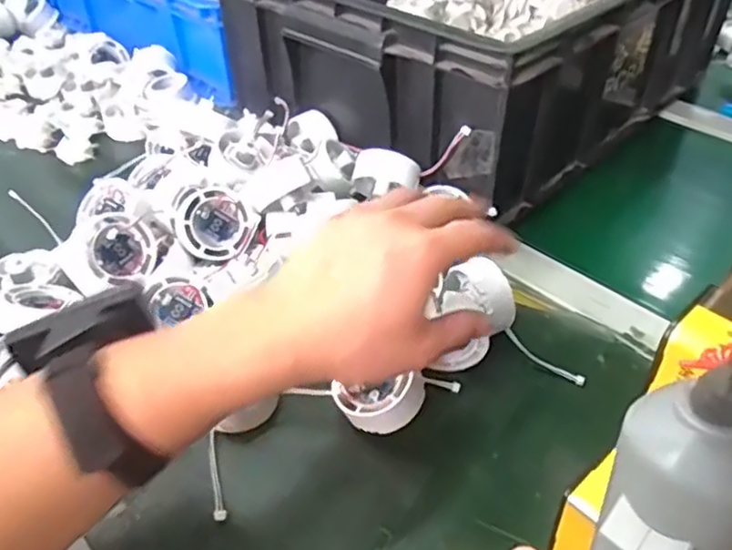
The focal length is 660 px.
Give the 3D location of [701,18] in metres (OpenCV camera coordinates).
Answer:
(0.363, -0.277, 0.712)

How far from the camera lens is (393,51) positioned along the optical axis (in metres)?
0.516

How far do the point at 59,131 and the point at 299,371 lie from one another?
0.538 metres

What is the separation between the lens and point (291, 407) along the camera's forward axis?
1.419 feet

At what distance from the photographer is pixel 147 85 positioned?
737mm

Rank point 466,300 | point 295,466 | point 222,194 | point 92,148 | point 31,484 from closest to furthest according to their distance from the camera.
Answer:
point 31,484
point 295,466
point 466,300
point 222,194
point 92,148

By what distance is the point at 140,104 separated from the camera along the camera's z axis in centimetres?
71.6

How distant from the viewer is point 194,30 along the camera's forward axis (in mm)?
722

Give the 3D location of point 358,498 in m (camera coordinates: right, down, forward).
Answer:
(-0.005, 0.130, 0.384)

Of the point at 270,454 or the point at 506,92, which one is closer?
the point at 270,454

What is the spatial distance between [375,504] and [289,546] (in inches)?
2.12

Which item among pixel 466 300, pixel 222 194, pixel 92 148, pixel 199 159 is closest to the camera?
pixel 466 300

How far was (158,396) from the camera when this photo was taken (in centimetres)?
28.6

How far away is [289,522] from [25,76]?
0.672 meters

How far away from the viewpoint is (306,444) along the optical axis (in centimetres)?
41.4

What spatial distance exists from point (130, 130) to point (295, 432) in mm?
437

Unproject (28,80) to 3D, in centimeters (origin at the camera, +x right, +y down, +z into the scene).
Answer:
(-40.5, -23.4, 79.1)

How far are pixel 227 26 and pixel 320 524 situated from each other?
0.506 m

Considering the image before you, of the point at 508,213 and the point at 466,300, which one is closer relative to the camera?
the point at 466,300

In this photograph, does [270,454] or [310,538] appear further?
[270,454]

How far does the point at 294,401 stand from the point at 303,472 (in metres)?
0.051

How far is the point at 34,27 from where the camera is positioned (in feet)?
3.001

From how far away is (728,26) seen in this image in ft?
2.801
